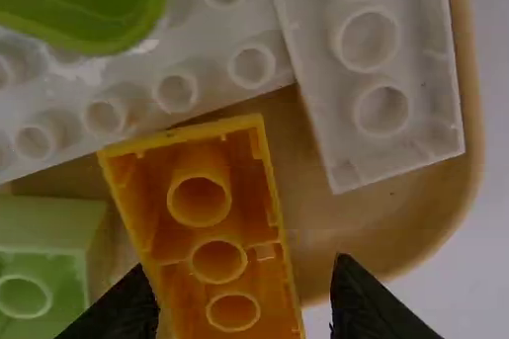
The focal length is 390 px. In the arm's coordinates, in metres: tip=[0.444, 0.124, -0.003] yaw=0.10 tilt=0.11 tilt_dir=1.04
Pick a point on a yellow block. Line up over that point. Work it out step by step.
Yellow block: pixel (259, 283)
Where the gripper would land: (244, 278)
Error right in the image ≈ 0.004 m
Error up in the image ≈ 0.000 m
Image right, in the arm's axes = (cos(yaw), sin(yaw)) = (cos(0.10), sin(0.10)) = (0.995, 0.100)
Image up, in the arm's axes = (-sin(yaw), cos(yaw)) = (-0.100, 0.995)
Move = error right × image right + error up × image up = 0.004 × (0.995, 0.100) + 0.000 × (-0.100, 0.995) = (0.004, 0.000) m
Target = tip + move = (0.444, 0.124) + (0.004, 0.000) = (0.448, 0.124) m
Distance to move = √(0.004² + 0.000²) = 0.004 m
Lined up before the move (within 0.02 m)? 0.004 < 0.02, so yes
